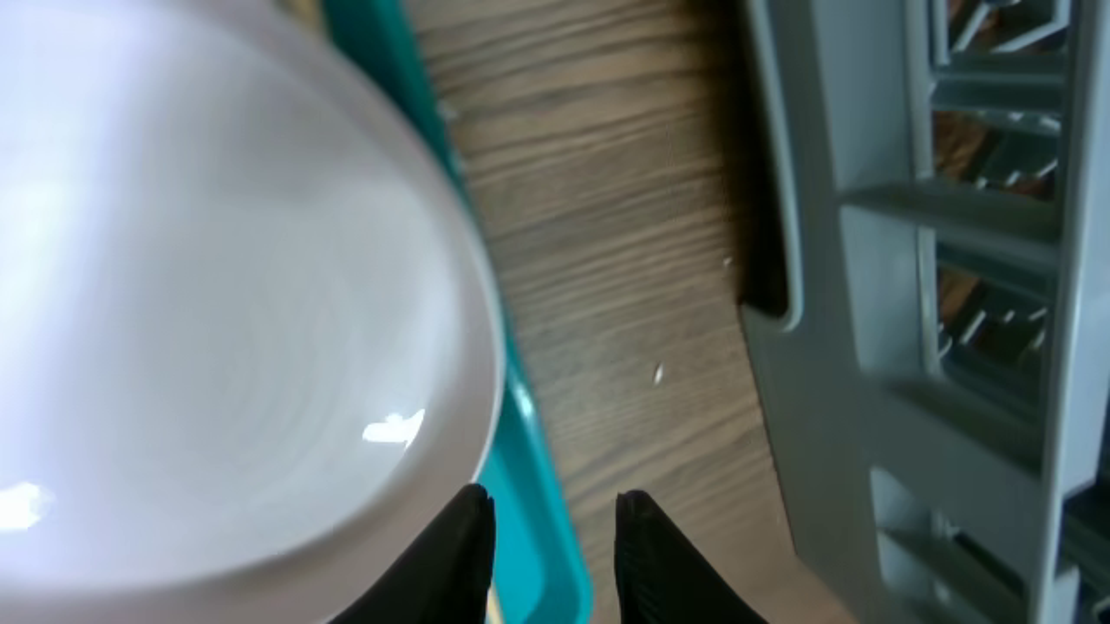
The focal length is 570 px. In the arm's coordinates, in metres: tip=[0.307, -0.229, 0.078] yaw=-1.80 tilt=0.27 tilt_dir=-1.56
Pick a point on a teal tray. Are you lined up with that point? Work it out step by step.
Teal tray: at (541, 579)
Going straight down, the gripper lands at: (490, 344)
Offset right in the image ≈ 0.020 m
Offset up in the image ≈ -0.110 m
Image right, in the arm's axes = (cos(yaw), sin(yaw)) = (cos(-1.80), sin(-1.80)) = (-0.227, -0.974)
Image up, in the arm's axes = (-sin(yaw), cos(yaw)) = (0.974, -0.227)
Move = offset right · image right + offset up · image up = 0.020 · (-0.227, -0.974) + (-0.110) · (0.974, -0.227) = (-0.112, 0.005) m
New position = tip + move = (0.307, -0.229) + (-0.112, 0.005) = (0.195, -0.224) m
Length of the move = √((-0.112)² + 0.005²) = 0.112 m
Lined up (within 0.02 m)? 0.112 ≥ 0.02, so no
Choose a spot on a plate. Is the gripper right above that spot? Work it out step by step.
Plate: at (252, 347)
Going straight down, the gripper lands at: (490, 344)
Offset right in the image ≈ -0.064 m
Offset up in the image ≈ 0.000 m
Image right, in the arm's axes = (cos(yaw), sin(yaw)) = (cos(-1.80), sin(-1.80)) = (-0.227, -0.974)
Image up, in the arm's axes = (-sin(yaw), cos(yaw)) = (0.974, -0.227)
Move = offset right · image right + offset up · image up = -0.064 · (-0.227, -0.974) + 0.000 · (0.974, -0.227) = (0.015, 0.062) m
New position = tip + move = (0.307, -0.229) + (0.015, 0.062) = (0.322, -0.167) m
Length of the move = √(0.015² + 0.062²) = 0.064 m
Lined up (within 0.02 m)? 0.064 ≥ 0.02, so no
